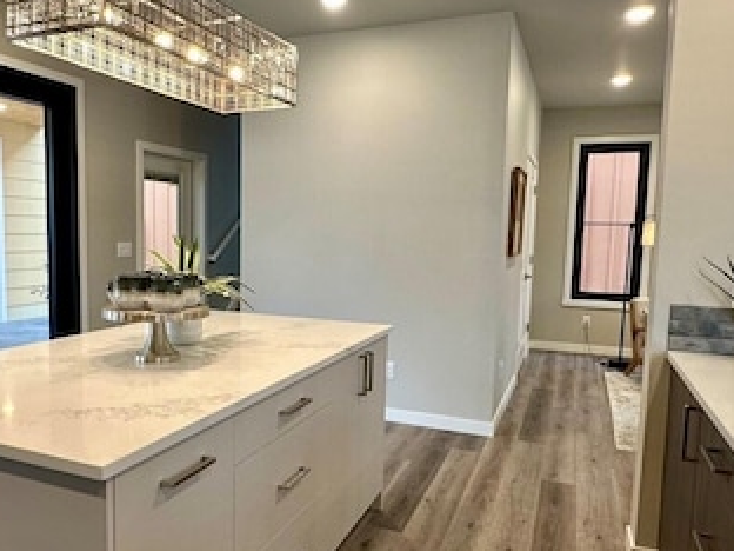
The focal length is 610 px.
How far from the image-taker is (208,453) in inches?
56.3

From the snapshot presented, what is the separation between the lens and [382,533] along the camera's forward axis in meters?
2.69

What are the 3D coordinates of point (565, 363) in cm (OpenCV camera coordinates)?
(200, 92, 651)

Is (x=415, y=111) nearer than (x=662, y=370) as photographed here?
No

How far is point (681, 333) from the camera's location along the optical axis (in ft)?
7.99

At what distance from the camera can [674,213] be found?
2.43 metres

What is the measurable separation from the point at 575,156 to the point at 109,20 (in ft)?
19.8

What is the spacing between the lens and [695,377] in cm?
202

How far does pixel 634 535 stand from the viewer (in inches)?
101

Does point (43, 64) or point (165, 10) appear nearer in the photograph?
point (165, 10)

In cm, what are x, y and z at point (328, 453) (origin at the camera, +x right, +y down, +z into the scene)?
(-15, 65, 220)

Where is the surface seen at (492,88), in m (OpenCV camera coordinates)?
(0.75, -1.14, 3.89)

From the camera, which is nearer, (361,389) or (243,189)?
(361,389)

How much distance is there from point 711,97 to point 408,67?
2.11 meters

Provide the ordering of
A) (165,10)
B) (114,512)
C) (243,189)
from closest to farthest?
(114,512) < (165,10) < (243,189)

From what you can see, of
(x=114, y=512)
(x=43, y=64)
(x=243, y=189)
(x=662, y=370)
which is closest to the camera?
(x=114, y=512)

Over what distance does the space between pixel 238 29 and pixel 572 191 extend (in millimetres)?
5363

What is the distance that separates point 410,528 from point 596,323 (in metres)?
4.93

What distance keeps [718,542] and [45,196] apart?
414 cm

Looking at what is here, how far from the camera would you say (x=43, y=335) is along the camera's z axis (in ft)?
13.5

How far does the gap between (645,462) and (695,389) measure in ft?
2.59

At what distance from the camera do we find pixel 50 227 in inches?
161

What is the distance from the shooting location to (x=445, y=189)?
4025mm
